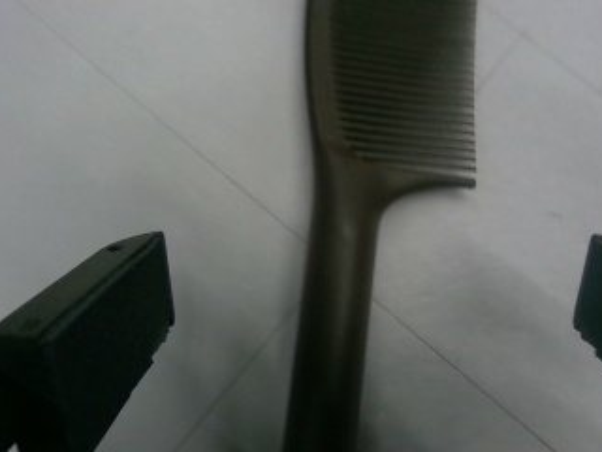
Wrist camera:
Prompt: How far does the comb at (x=350, y=226) lie from the point of view of this shot? Roughly is fine.
Response: 11cm

Prompt: So is the point at (x=390, y=394) further from the camera than 20cm, would you say? Write 1 for yes and 0 for no.
Response: 0

Prompt: how far away is the point at (x=281, y=134) from the camera in this shot
Roughly is fine.
Response: 13cm

